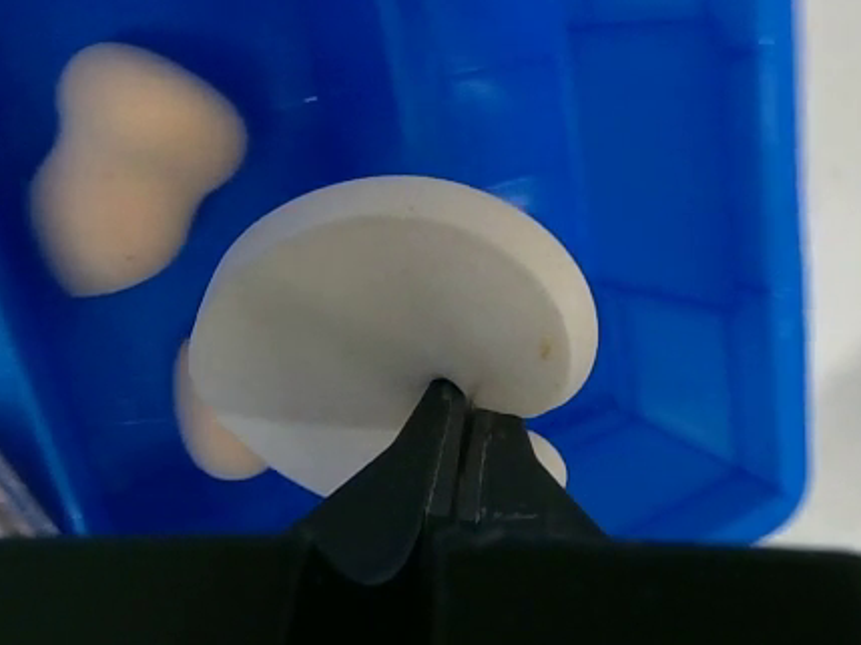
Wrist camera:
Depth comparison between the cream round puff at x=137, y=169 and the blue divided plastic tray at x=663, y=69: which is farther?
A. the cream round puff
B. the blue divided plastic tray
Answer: B
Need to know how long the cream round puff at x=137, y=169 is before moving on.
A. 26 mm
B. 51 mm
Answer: B
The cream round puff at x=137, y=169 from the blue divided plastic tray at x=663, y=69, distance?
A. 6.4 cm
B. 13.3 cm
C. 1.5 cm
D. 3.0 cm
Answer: B
